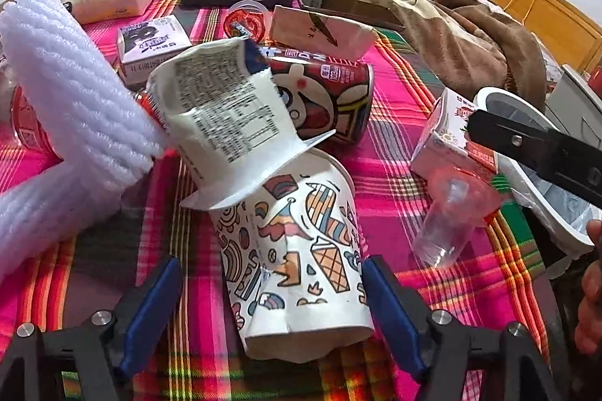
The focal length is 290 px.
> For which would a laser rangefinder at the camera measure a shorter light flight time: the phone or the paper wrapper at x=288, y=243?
the paper wrapper
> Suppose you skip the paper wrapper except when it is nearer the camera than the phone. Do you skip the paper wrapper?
no
